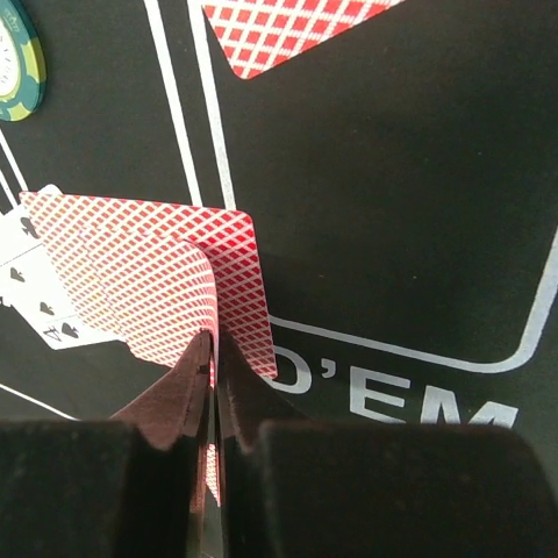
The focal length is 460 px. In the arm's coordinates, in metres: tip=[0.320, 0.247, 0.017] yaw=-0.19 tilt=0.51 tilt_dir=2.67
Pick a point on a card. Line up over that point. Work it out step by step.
Card: pixel (262, 34)
Where the gripper would land: (218, 337)
Gap right in the image ≈ 0.011 m
Gap up in the image ≈ 0.093 m
Image right, in the arm's axes = (cos(yaw), sin(yaw)) = (cos(-0.19), sin(-0.19)) = (0.982, -0.189)
Image up, in the arm's axes = (-sin(yaw), cos(yaw)) = (0.189, 0.982)
Move = gap right × image right + gap up × image up = 0.011 × (0.982, -0.189) + 0.093 × (0.189, 0.982) = (0.028, 0.089) m
New position = tip + move = (0.320, 0.247) + (0.028, 0.089) = (0.348, 0.336) m
Length of the move = √(0.028² + 0.089²) = 0.093 m
Lined up before moving (within 0.02 m)? 0.093 ≥ 0.02, so no
